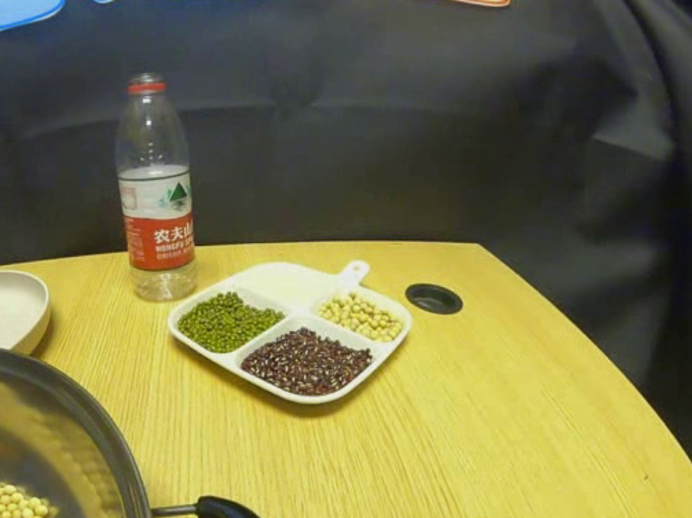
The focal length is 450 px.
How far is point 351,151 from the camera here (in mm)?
500

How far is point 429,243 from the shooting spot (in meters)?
0.563

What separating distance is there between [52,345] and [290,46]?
16.61 inches

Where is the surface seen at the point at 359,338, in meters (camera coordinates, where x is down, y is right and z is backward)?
(0.063, 0.011, -0.309)

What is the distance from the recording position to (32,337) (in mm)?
259

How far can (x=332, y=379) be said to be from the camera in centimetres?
26.9

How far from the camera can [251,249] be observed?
0.493m

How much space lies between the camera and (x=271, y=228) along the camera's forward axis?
50.9 cm

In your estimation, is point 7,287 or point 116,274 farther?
point 116,274

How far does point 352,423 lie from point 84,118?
428mm

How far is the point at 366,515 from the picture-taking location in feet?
0.606

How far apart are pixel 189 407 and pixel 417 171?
1.335 feet

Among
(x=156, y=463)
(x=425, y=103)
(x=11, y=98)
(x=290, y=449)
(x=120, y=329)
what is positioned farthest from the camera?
(x=425, y=103)

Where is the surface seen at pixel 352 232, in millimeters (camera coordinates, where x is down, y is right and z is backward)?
(-36, 10, -540)

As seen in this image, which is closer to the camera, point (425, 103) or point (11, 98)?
point (11, 98)

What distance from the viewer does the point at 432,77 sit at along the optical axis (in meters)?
0.483

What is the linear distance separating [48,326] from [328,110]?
15.12 inches

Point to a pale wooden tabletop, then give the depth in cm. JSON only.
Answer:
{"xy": [478, 476], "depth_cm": 21.8}
